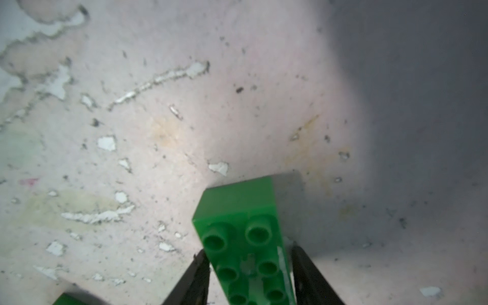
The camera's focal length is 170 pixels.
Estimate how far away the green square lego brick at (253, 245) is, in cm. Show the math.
True size ≈ 3.1 cm
Endpoints: (207, 255), (282, 240)
Apparent size = sqrt((282 - 207)^2 + (255 - 240)^2) = 76 px
Depth = focal length * true size / apparent size = 170 * 3.1 / 76 = 6.9 cm
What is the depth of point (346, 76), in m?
0.063
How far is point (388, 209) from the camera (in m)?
0.084
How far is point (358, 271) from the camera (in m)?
0.100
